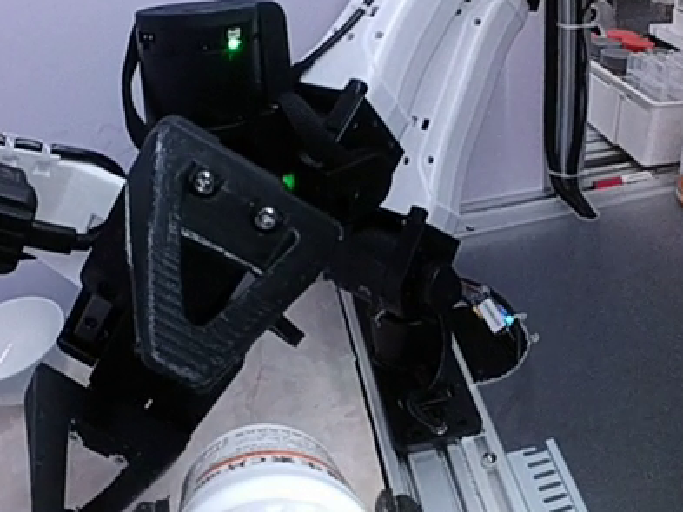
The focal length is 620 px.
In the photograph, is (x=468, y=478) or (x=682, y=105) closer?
(x=468, y=478)

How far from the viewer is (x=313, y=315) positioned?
0.587m

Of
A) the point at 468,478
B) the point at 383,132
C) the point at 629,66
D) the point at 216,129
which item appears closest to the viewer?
the point at 216,129

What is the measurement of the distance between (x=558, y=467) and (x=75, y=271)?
14.17 inches

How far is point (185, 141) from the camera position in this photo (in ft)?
0.531

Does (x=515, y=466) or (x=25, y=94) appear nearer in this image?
(x=515, y=466)

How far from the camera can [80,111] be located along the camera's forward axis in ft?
1.851

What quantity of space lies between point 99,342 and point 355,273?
23.5cm

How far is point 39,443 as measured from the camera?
0.597ft

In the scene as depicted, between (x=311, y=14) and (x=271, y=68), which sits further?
(x=311, y=14)

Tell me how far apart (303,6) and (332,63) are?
0.251 m

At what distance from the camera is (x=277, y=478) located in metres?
0.084

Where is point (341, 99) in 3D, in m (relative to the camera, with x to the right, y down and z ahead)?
(0.001, -0.082, 0.317)

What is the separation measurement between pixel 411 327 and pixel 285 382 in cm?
12.6

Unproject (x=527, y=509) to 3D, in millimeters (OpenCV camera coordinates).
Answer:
(132, 175, 391)

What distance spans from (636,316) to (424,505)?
27.3 centimetres

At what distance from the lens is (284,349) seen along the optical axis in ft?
1.802

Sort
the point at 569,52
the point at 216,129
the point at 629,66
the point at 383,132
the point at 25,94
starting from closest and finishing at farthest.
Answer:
the point at 216,129 → the point at 383,132 → the point at 25,94 → the point at 569,52 → the point at 629,66

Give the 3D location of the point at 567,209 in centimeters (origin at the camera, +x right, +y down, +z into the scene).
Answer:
(26.2, -5.1, 67.9)

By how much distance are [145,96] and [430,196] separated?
0.219 metres

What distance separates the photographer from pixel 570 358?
1.641 ft

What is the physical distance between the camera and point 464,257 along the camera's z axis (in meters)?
0.629

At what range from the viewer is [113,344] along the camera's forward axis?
0.217m
